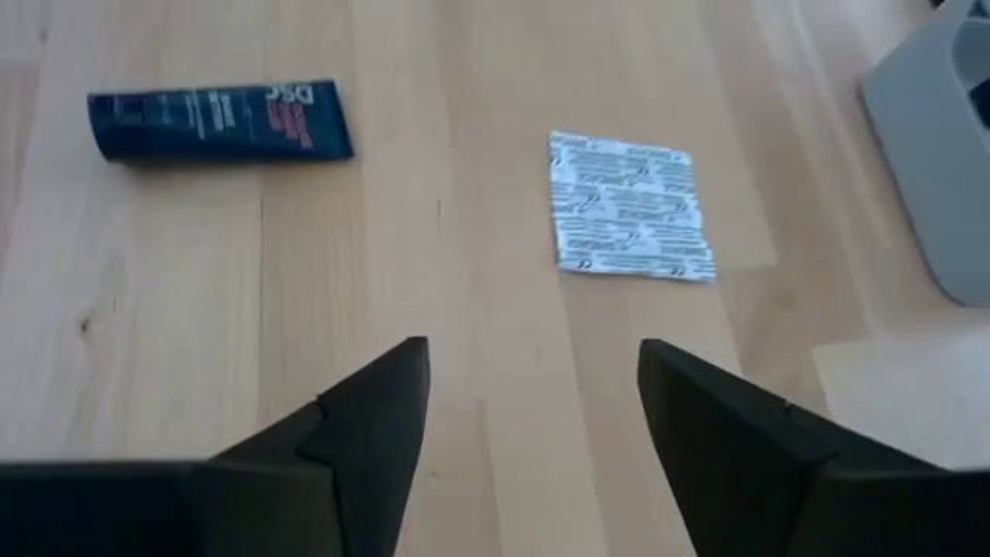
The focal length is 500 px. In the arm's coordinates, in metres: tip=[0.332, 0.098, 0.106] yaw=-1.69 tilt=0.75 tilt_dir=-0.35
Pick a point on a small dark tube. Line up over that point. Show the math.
Small dark tube: pixel (256, 123)
Where the gripper would land: (460, 414)
Error right in the image ~ -0.100 m
Error up in the image ~ 0.124 m
Image right, in the arm's axes = (cos(yaw), sin(yaw)) = (cos(-1.69), sin(-1.69)) = (-0.119, -0.993)
Image up, in the arm's axes = (-sin(yaw), cos(yaw)) = (0.993, -0.119)
Move = error right * image right + error up * image up = -0.100 * (-0.119, -0.993) + 0.124 * (0.993, -0.119) = (0.135, 0.085) m
Goal = tip + move = (0.332, 0.098) + (0.135, 0.085) = (0.467, 0.183) m
Length of the move = sqrt(0.135**2 + 0.085**2) = 0.160 m
Already lined up (within 0.02 m)? 0.160 >= 0.02, so no
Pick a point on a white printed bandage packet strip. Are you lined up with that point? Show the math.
White printed bandage packet strip: pixel (627, 209)
Where the gripper would land: (460, 414)
Error right in the image ~ 0.090 m
Error up in the image ~ 0.112 m
Image right, in the arm's axes = (cos(yaw), sin(yaw)) = (cos(-1.69), sin(-1.69)) = (-0.119, -0.993)
Image up, in the arm's axes = (-sin(yaw), cos(yaw)) = (0.993, -0.119)
Move = error right * image right + error up * image up = 0.090 * (-0.119, -0.993) + 0.112 * (0.993, -0.119) = (0.101, -0.103) m
Goal = tip + move = (0.332, 0.098) + (0.101, -0.103) = (0.433, -0.005) m
Length of the move = sqrt(0.101**2 + (-0.103)**2) = 0.144 m
Lined up (within 0.02 m)? 0.144 >= 0.02, so no
